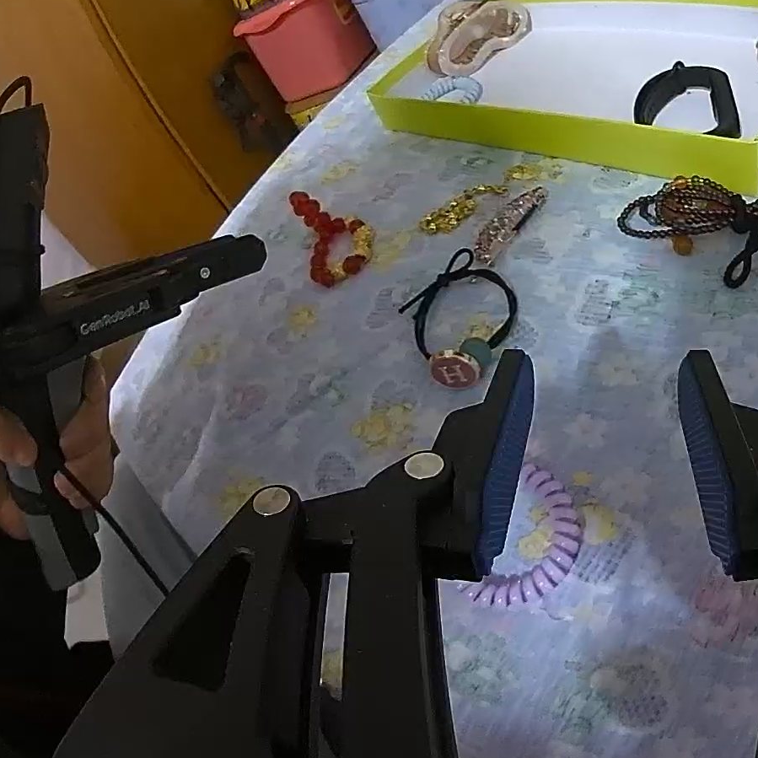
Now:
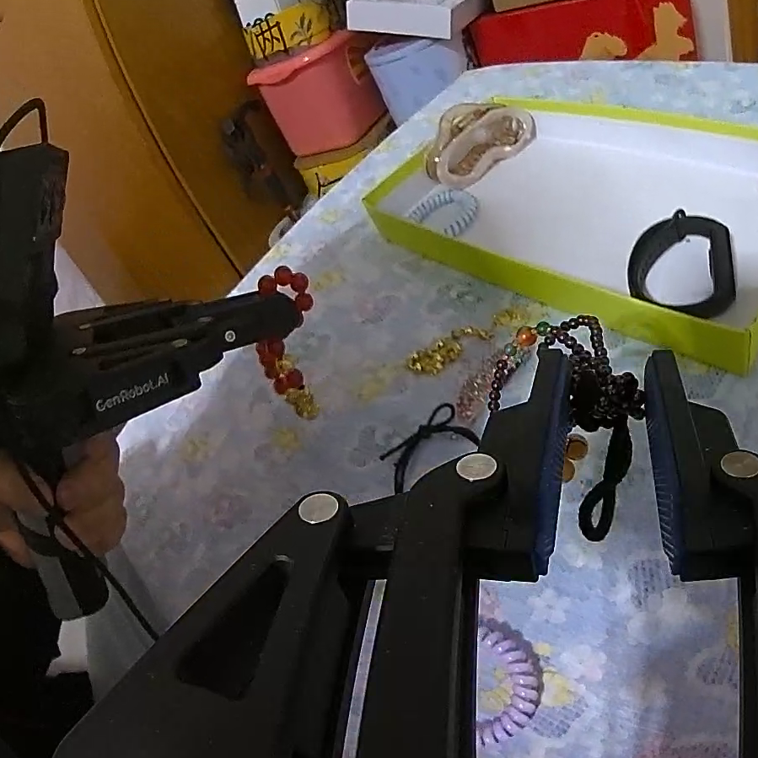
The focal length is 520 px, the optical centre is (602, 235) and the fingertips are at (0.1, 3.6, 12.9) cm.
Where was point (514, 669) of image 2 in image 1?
[551, 505]
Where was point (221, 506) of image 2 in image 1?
[234, 400]
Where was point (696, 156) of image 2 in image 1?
[689, 29]
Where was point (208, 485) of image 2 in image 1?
[221, 383]
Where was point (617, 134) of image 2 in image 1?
[611, 15]
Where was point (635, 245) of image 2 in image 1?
[638, 95]
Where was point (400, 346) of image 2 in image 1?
[413, 212]
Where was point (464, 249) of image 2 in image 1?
[475, 113]
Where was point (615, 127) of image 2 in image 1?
[609, 8]
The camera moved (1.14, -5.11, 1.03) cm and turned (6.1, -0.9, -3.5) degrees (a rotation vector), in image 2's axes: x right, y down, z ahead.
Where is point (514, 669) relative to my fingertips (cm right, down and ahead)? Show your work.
In image 1: (551, 505)
Lens distortion: too large to triangulate
Depth ≈ 13.7 cm
Right of the camera ≈ -3.2 cm
Down from the camera ≈ 15.8 cm
From the fingertips = (right, down, depth) - fingertips = (-3.2, 15.8, 13.7) - (0.1, 3.6, 12.9) = (-3.3, 12.2, 0.8) cm
Would the fingertips close on that exact spot? no
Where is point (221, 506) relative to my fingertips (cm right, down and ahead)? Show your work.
In image 1: (234, 400)
Lens distortion: too large to triangulate
Depth ≈ 19.7 cm
Right of the camera ≈ -20.9 cm
Down from the camera ≈ 14.9 cm
From the fingertips = (right, down, depth) - fingertips = (-20.9, 14.9, 19.7) - (0.1, 3.6, 12.9) = (-21.0, 11.3, 6.8) cm
Would the fingertips close on that exact spot? no
